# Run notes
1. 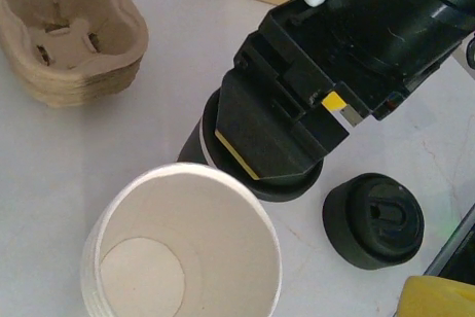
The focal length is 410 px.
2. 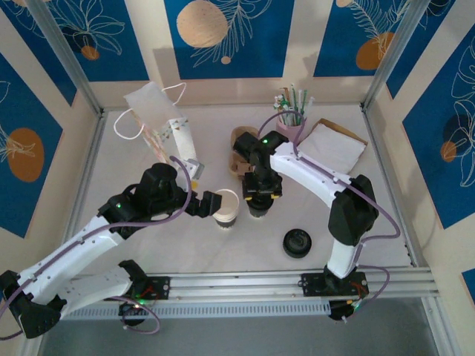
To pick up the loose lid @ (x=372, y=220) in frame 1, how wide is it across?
9.2 centimeters
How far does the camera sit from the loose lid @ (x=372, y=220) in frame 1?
36.2 centimeters
